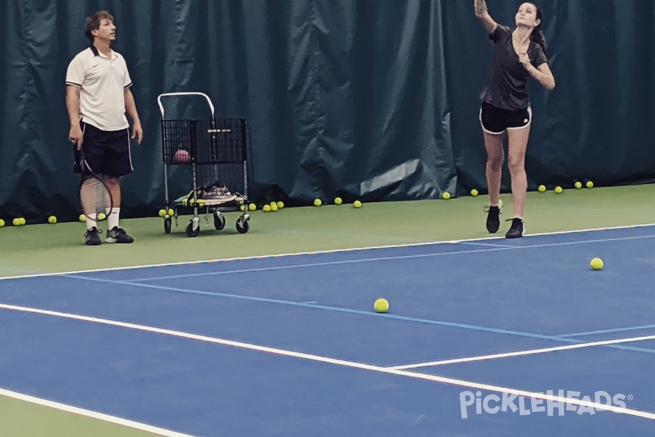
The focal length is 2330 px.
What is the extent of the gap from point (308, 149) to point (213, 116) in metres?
3.51

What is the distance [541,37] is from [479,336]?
652 cm

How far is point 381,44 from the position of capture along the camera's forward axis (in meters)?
21.5

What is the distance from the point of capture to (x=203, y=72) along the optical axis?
20.1 metres

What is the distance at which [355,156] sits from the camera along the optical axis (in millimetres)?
21420

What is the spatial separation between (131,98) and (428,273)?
457 centimetres

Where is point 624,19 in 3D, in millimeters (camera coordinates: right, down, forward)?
(3011, -2020, 23609)

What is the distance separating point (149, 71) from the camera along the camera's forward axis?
775 inches

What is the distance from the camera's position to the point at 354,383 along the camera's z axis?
7.82 metres

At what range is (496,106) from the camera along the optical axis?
15507mm

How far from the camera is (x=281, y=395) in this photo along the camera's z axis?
7.56 meters

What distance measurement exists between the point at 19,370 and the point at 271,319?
198cm

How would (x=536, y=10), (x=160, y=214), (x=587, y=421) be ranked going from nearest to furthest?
(x=587, y=421)
(x=536, y=10)
(x=160, y=214)

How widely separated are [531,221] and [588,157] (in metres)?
5.78

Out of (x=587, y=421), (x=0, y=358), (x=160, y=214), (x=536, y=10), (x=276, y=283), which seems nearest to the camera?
(x=587, y=421)

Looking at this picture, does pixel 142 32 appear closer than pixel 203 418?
No

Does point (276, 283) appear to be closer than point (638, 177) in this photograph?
Yes

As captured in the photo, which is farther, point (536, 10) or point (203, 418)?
point (536, 10)

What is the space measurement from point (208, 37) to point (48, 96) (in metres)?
1.81

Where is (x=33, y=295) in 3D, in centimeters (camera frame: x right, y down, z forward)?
(-151, 39, 1195)

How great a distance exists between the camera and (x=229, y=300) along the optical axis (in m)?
11.4

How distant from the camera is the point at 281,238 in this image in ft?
54.5

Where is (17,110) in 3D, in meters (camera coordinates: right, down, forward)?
(-2.51, -0.88, 18.82)
